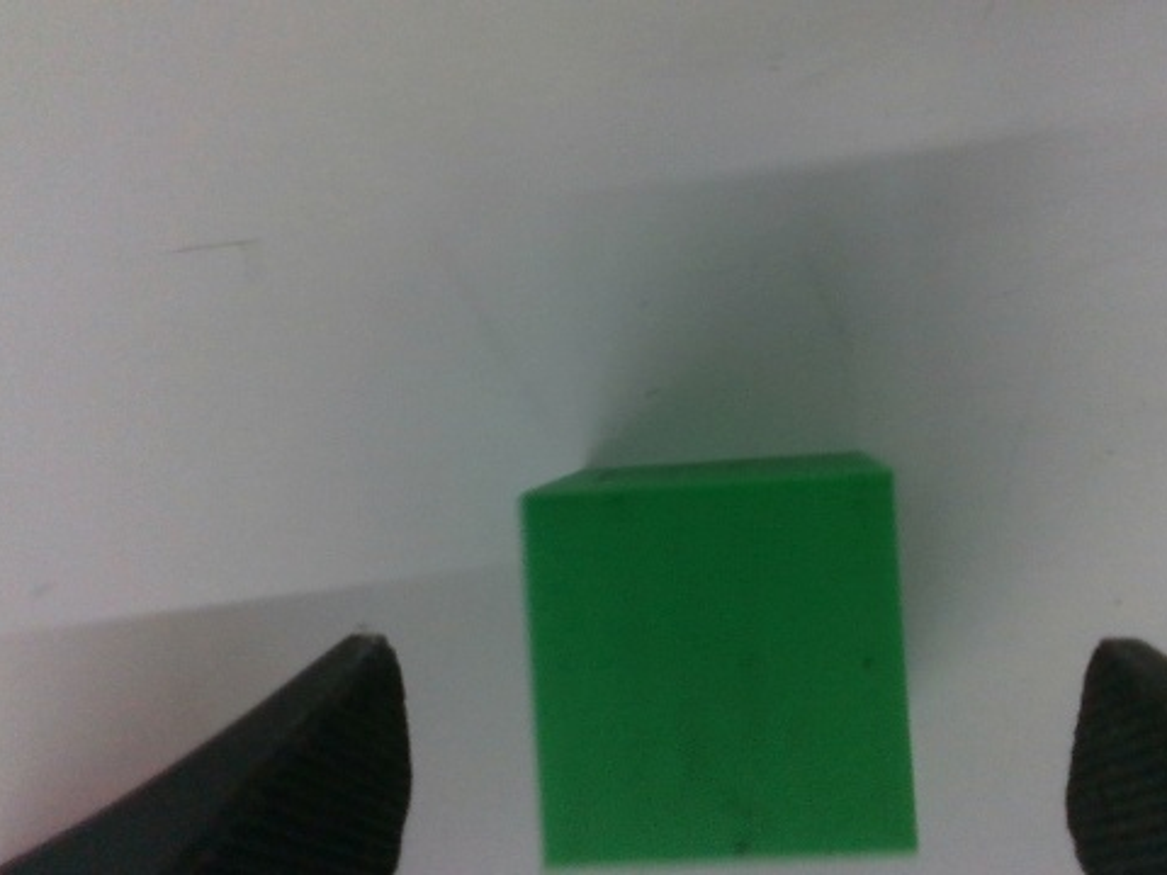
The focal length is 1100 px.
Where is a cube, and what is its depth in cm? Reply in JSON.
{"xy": [716, 655], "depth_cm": 14.3}
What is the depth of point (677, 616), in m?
0.143
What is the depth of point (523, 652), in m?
0.195
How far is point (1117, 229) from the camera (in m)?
0.186
